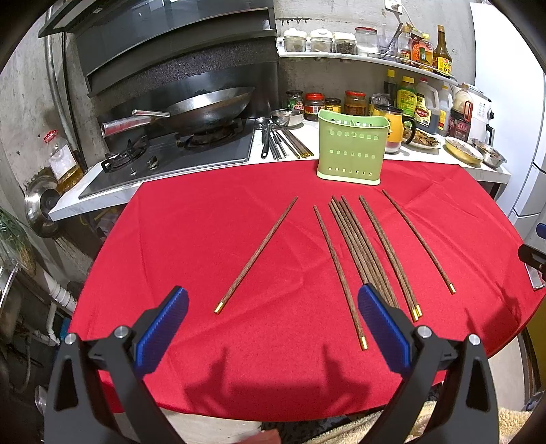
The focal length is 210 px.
* **distance camera to the red cloth seen at (x=190, y=239):** 339 mm.
* **the red cloth seen at (x=190, y=239) to the wok seen at (x=212, y=106) straight line:** 366 mm.
* **estimated depth of the wok seen at (x=212, y=106):** 469 mm.
* **the surface at (x=176, y=341) depth (from camera):** 216 mm.
* **the surface at (x=210, y=178) depth value:** 475 mm.
